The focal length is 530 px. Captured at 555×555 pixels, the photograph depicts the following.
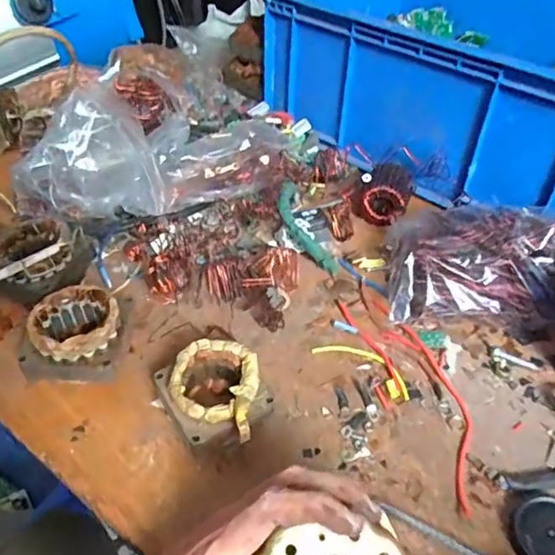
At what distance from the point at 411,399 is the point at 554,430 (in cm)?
11.6

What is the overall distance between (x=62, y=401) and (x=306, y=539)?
265 mm

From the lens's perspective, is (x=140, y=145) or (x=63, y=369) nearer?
(x=63, y=369)

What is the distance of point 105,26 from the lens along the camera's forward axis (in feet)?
3.493

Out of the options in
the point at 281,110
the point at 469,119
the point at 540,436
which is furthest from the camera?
the point at 281,110

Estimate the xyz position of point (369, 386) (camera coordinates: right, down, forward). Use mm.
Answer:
(80, 95, 464)

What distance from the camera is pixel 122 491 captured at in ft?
1.315

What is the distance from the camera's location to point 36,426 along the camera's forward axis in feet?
1.428

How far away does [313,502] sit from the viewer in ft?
0.895

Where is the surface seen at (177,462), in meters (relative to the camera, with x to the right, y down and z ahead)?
(-0.077, 0.143, 0.414)

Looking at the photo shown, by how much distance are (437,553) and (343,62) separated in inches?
21.24

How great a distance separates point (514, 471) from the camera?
408 mm

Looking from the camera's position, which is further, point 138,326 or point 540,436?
point 138,326

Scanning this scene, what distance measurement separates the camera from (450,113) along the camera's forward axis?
1.929 ft

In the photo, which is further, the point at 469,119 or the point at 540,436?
the point at 469,119

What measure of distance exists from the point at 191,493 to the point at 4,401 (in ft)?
0.613

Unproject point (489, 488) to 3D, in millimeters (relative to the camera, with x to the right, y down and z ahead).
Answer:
(158, 157, 398)

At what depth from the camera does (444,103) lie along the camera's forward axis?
1.931 feet

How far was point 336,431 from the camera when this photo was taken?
434mm

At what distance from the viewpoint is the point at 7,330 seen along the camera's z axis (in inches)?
19.76

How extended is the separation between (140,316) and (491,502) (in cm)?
34.0

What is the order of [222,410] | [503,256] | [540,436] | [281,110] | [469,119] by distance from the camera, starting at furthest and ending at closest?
[281,110] → [469,119] → [503,256] → [540,436] → [222,410]

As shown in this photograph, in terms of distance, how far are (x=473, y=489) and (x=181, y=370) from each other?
0.779 feet
